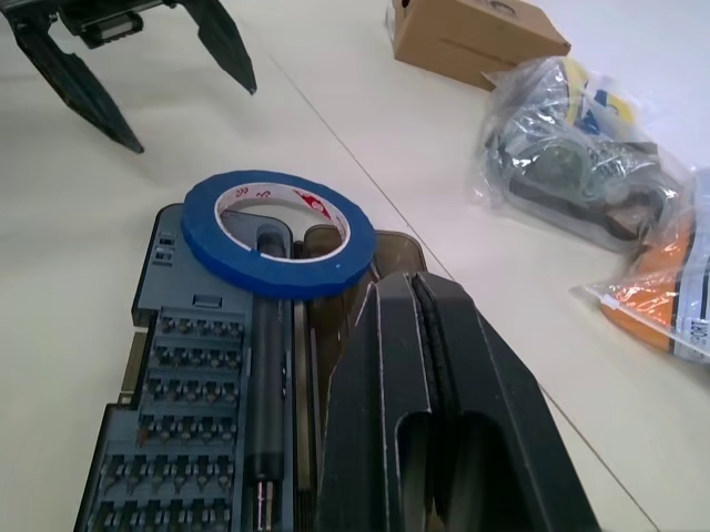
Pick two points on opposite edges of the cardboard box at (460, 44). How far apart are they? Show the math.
Real size ~ 21.8 cm
Edges: (393, 44), (569, 44)
Apparent size = 569 - 393 = 176 px
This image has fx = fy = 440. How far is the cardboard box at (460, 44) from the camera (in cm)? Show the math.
Depth = focal length * real size / apparent size = 440 * 21.8 / 176 = 54.5 cm
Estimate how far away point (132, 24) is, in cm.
25.8
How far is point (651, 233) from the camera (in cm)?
39.7
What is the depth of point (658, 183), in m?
0.40
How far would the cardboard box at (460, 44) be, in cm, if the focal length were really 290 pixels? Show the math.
Depth = focal length * real size / apparent size = 290 * 21.8 / 176 = 35.9 cm
